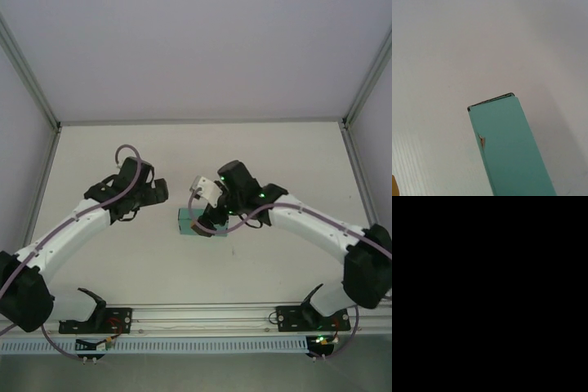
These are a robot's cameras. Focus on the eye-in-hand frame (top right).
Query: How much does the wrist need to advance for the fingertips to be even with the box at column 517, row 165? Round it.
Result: ~3 cm
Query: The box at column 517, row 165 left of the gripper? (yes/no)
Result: No
